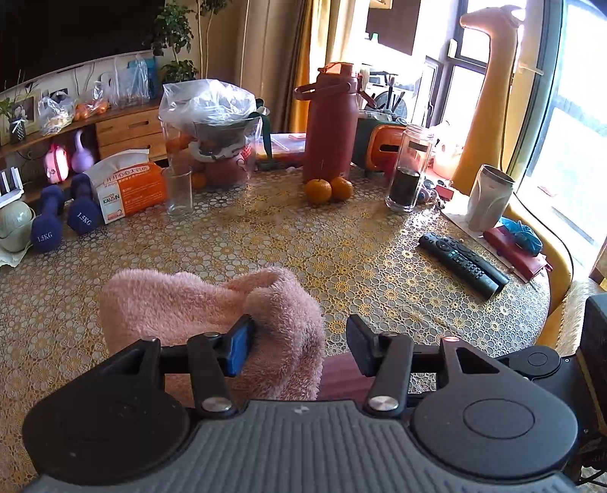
How far back from the lens is the surface at column 346, row 377, in centimeters? Roughly is fine. Say it as you would aloud. -> Twenty centimetres.
So how far away from us is the surface at column 417, row 75 in this picture, in centimeters? Roughly is fine. Say it as you would aloud. -> One hundred ninety-three centimetres.
Q: distance between the surface at column 379, row 60 and the surface at column 417, row 75, in centimeters? Roughly is fine. Say it as you would aloud. -> Fifty-one centimetres.
what is distance between the surface at column 236, row 227 and the surface at column 357, row 53
Answer in centimeters. Roughly is fine. Say it as you would aloud. -> One hundred sixty-five centimetres.
Does the surface at column 213, row 131 sit beyond the 20 centimetres mark from the camera? -> Yes.
Assess if the surface at column 357, row 53 is at a larger distance from the camera than the surface at column 236, row 227. -> Yes.
